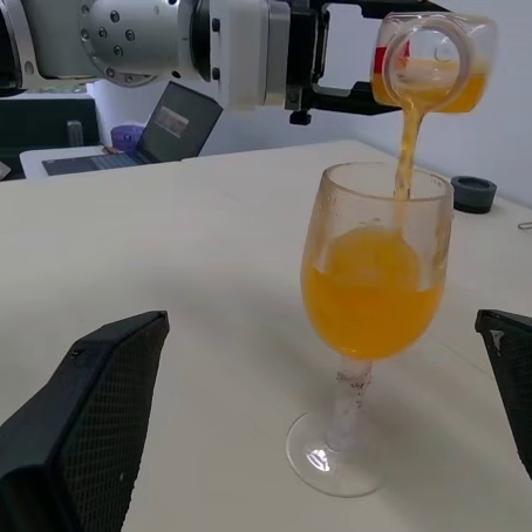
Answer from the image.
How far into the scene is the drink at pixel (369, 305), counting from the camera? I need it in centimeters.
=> 19.7 cm
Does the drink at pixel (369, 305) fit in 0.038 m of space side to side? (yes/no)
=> no
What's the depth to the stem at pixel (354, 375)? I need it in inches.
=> 9.6 in
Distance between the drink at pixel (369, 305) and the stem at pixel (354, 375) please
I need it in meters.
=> 0.062 m
